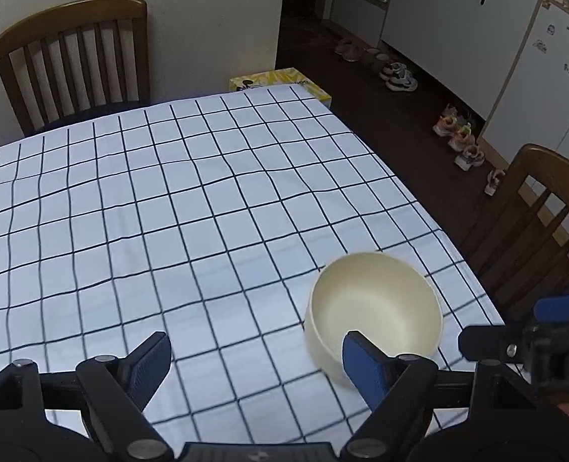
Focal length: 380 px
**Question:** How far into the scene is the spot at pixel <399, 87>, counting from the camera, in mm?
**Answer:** Roughly 2181 mm.

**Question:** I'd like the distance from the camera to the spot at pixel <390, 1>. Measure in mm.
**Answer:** Depth: 2100 mm.

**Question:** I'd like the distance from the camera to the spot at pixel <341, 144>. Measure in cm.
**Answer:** Roughly 50.3 cm.

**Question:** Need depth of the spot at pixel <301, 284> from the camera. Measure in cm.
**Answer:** The spot at pixel <301, 284> sits about 35.6 cm away.

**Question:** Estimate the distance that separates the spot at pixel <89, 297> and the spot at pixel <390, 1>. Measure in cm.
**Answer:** Best guess: 256.3 cm.

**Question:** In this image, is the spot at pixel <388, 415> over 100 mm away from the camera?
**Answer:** nope

